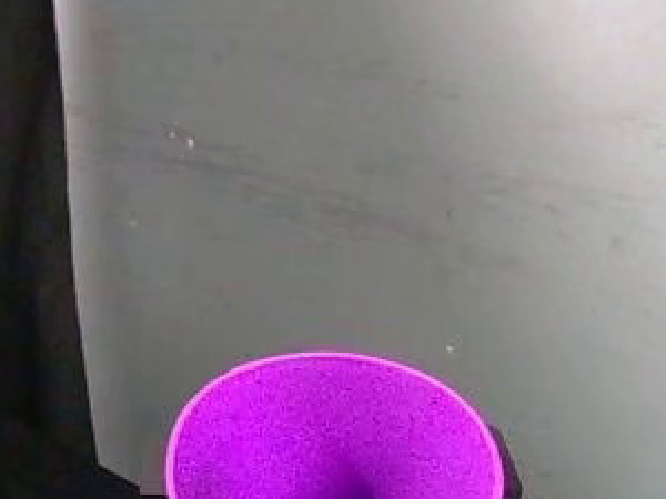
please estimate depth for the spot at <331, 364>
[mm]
~155 mm
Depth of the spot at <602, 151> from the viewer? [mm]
~706 mm
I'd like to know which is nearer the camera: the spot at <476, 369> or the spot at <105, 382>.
the spot at <476, 369>
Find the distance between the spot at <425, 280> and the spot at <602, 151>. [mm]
~204 mm
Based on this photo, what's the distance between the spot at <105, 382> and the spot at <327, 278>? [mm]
~389 mm
